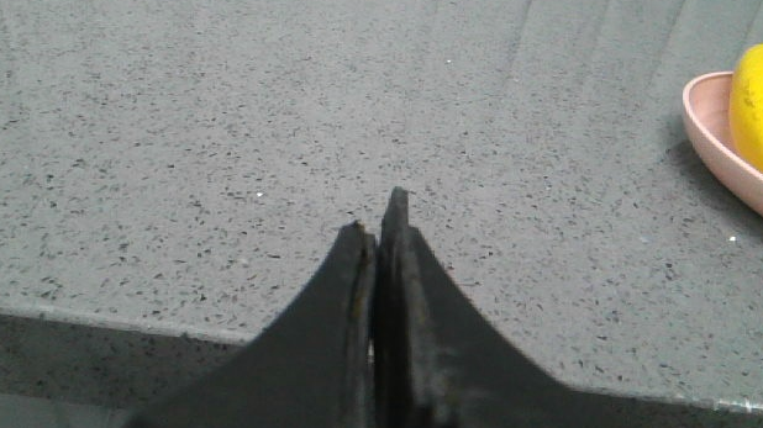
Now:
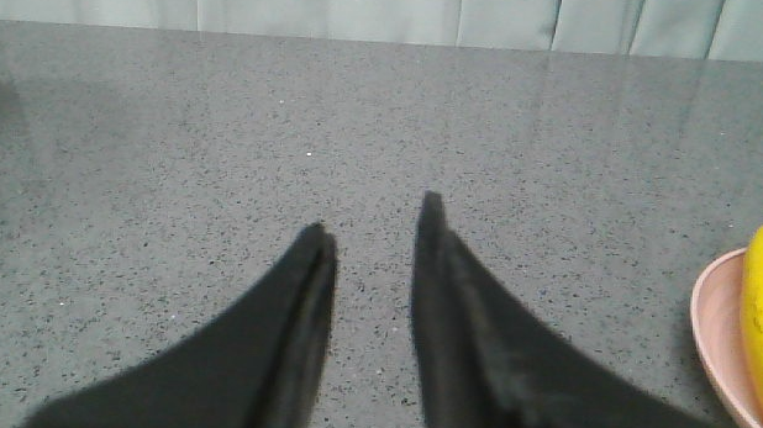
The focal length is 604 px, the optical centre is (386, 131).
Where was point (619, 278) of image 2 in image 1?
[607, 94]
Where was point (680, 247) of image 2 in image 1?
[666, 84]
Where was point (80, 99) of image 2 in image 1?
out of view
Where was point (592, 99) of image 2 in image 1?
out of view
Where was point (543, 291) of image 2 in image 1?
[533, 93]
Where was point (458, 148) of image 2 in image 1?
[451, 0]
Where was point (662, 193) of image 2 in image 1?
[649, 51]
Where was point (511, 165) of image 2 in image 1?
[503, 17]
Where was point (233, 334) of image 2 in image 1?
on the gripper
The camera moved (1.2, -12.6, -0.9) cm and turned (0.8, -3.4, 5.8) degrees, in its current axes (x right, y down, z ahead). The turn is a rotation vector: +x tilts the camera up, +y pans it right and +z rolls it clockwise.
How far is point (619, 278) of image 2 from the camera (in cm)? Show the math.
Same point in image 1: (607, 94)
Lens distortion: small
Corrected for the turn = (607, 94) rotated by (-0.8, 3.4, -5.8) degrees = (644, 77)
Shift in y = 77 - 278 = -201 px
Pixels from centre = 77 - 131 = -54 px
Depth = (focal length * move down - pixels from centre * move ahead) / shift = (604 * (-12.6) - (-54) * (-0.9)) / (-201) = (-7610.4 - 48.6) / (-201) = -7659 / (-201) = 38.1 cm
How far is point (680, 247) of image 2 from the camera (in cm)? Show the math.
Same point in image 1: (666, 84)
Lens distortion: small
Corrected for the turn = (666, 84) rotated by (-0.8, 3.4, -5.8) degrees = (704, 61)
Shift in y = 61 - 247 = -186 px
Pixels from centre = 61 - 131 = -70 px
Depth = (focal length * move down - pixels from centre * move ahead) / shift = (604 * (-12.6) - (-70) * (-0.9)) / (-186) = (-7610.4 - 63) / (-186) = -7673.4 / (-186) = 41.3 cm
